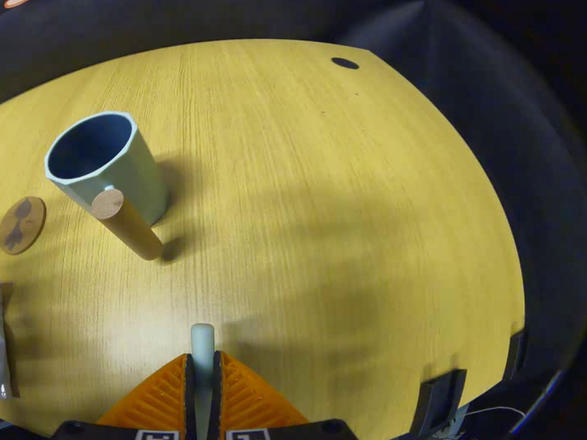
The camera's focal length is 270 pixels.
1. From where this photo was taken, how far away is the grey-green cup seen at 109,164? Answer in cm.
13.3
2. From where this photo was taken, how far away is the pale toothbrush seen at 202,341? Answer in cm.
12.0
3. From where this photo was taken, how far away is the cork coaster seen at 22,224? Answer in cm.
18.4
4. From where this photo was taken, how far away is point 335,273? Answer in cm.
22.5
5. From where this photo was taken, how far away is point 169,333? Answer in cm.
17.6
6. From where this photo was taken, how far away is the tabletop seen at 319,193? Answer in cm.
26.2
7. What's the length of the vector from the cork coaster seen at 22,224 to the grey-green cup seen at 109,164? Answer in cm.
20.3
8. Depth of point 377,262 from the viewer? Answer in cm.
23.8
